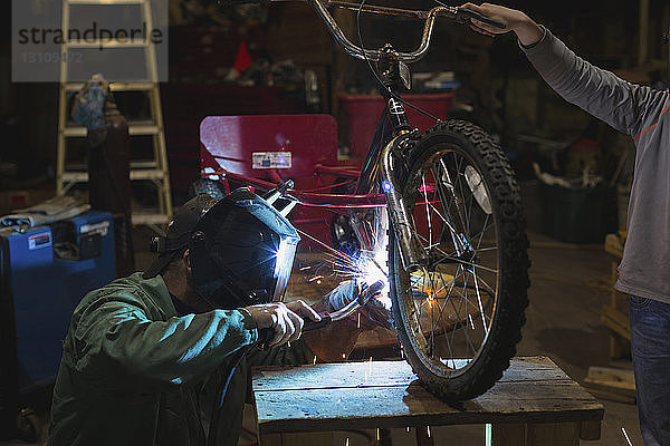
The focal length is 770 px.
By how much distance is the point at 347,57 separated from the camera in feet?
23.2

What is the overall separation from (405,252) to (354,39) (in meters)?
3.84

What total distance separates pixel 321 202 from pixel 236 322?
0.70m

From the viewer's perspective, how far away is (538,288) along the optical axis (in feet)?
19.2

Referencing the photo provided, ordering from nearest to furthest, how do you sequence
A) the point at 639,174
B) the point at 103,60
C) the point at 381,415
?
the point at 381,415 → the point at 639,174 → the point at 103,60

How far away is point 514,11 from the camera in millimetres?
2037

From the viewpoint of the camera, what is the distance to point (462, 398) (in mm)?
1690

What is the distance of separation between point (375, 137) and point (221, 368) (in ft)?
2.61

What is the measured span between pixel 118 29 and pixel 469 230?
454 cm

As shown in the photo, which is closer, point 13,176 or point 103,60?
point 103,60

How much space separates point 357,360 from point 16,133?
7792mm

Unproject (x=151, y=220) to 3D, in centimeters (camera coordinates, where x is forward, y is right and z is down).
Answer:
(548, -131, -2)

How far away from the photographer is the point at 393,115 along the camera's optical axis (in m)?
2.10

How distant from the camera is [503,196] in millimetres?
1559

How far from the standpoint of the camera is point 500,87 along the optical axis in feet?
30.8

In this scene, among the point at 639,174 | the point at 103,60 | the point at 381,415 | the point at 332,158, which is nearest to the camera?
the point at 381,415

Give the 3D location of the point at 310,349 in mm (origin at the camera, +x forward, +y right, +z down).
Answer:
(2271, -71, 373)

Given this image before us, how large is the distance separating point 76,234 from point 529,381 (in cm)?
253

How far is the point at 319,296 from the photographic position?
2.56m

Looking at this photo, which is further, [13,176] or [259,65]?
[13,176]

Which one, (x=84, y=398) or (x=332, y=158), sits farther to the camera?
(x=332, y=158)

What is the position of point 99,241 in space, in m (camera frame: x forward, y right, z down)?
(3.88, -1.18, 0.09)

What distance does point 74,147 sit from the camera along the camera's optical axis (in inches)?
330
